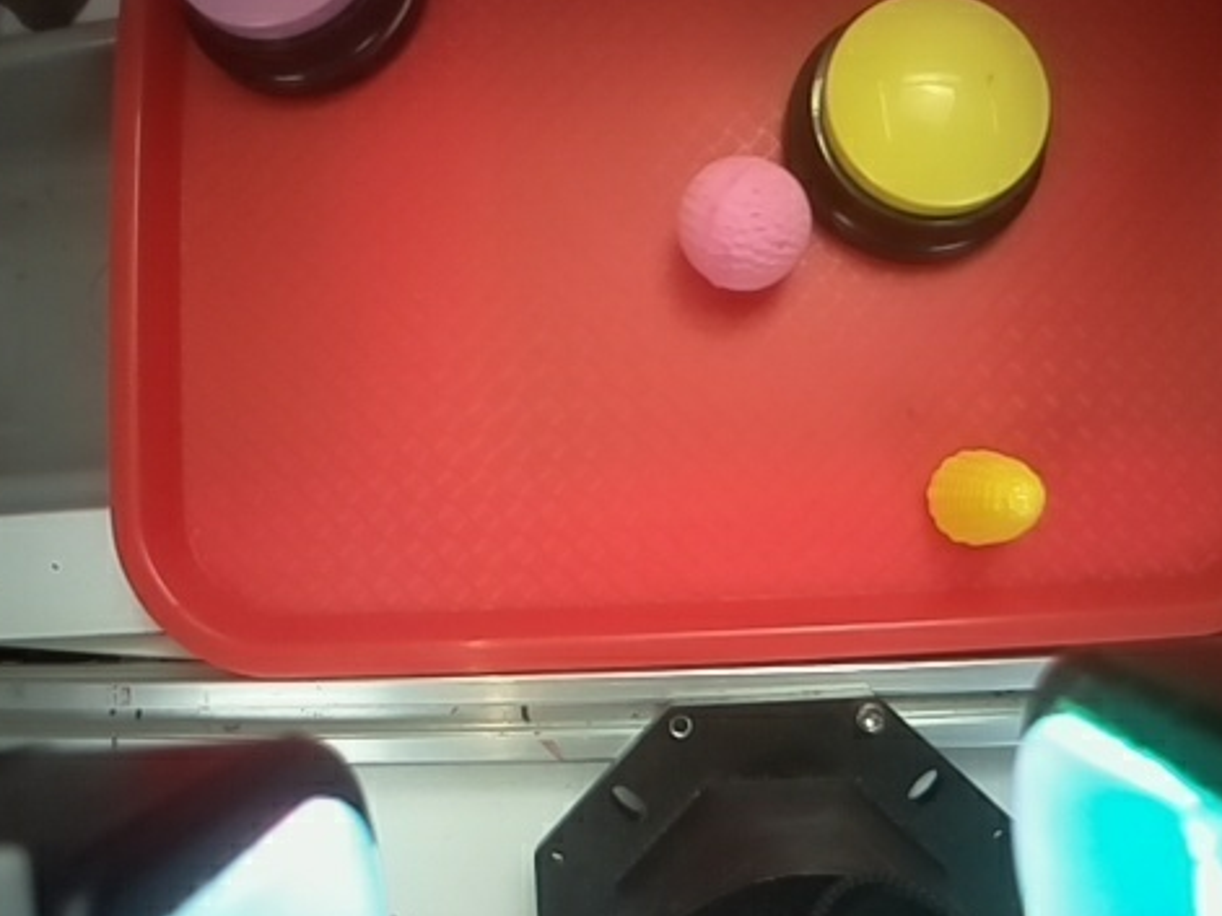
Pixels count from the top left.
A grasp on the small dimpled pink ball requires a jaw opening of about 4.1 centimeters.
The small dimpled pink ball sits 25.7 centimeters from the camera.
